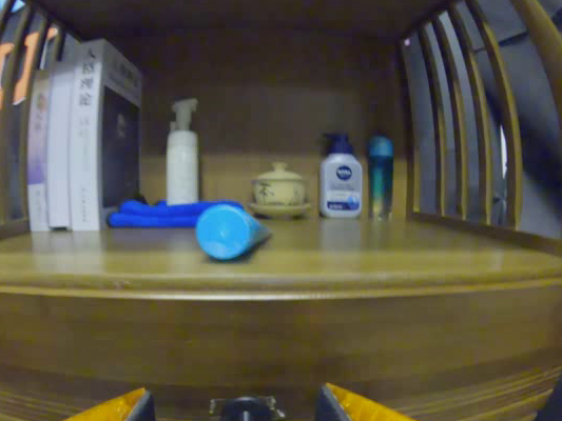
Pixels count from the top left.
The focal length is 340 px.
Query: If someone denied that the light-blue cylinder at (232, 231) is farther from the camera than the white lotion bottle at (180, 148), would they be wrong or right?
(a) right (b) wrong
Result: (a) right
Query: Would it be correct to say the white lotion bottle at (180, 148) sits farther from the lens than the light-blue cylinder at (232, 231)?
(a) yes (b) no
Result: (a) yes
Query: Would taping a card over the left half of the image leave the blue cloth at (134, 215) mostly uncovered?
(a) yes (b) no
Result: (b) no
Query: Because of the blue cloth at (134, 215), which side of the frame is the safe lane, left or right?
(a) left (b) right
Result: (b) right
